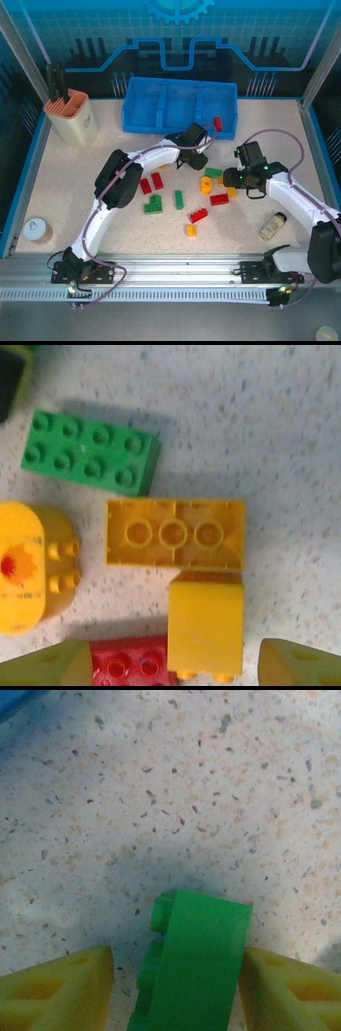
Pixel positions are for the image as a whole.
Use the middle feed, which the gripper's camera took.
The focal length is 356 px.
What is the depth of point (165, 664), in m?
0.164
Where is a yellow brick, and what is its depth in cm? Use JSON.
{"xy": [206, 617], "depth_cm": 14.8}
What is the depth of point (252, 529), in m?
0.176
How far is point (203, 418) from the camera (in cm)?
18.1
